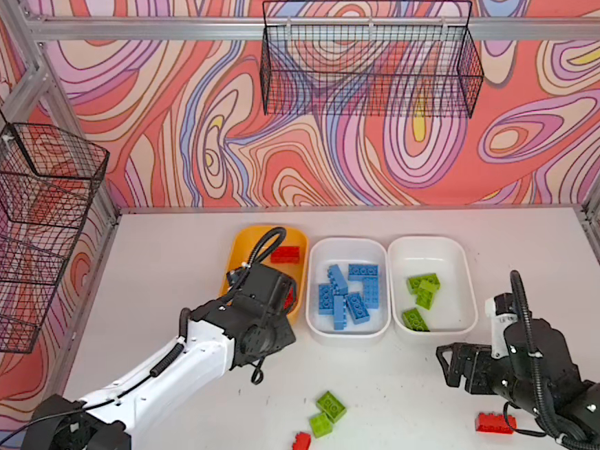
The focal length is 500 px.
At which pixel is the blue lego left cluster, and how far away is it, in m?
(325, 294), 1.050 m
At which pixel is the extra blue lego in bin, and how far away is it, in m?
(372, 286), 1.078 m
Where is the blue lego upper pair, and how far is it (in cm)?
(338, 279), 107.8 cm
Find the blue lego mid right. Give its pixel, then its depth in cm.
(355, 272), 108.8 cm
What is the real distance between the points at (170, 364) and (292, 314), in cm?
45.5
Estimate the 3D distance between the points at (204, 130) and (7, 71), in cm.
37.2
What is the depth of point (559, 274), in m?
1.132
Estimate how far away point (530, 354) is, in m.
0.587
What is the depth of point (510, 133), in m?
1.146
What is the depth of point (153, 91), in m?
1.049
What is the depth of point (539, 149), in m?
1.170
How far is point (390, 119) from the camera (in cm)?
111.6
